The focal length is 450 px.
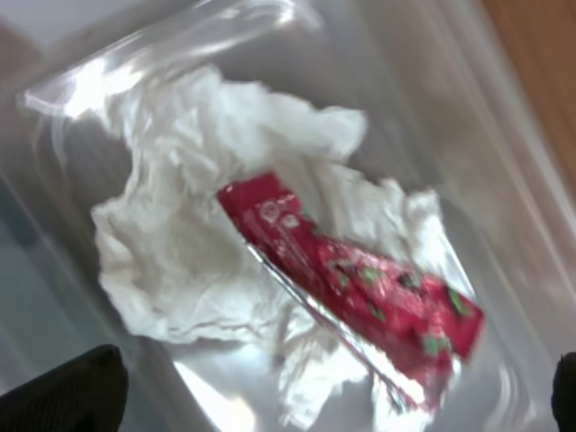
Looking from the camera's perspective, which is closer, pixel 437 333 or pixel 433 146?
pixel 437 333

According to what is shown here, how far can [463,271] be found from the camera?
24.0 centimetres

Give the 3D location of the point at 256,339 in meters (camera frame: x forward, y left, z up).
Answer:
(0.235, 0.016, -0.064)

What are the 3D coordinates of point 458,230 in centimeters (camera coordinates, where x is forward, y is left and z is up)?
(23.9, -9.5, -0.8)

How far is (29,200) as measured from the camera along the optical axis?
238 millimetres

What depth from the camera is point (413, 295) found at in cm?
20.9

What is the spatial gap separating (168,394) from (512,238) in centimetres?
21.2

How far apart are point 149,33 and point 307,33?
3.12 inches

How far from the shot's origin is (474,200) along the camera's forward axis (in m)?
0.245

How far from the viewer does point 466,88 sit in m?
0.246

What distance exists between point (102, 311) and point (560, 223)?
0.264 meters

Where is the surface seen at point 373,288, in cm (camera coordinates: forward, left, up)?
(20.5, -4.0, -3.4)

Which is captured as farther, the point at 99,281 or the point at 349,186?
the point at 99,281

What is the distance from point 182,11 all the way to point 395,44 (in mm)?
112

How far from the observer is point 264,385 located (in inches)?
9.74

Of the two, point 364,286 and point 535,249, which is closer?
point 364,286

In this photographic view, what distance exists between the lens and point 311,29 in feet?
0.780

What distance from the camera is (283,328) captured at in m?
0.226

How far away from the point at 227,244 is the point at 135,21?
11.6 centimetres

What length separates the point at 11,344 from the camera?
242 mm

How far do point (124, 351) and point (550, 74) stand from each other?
28.7 centimetres
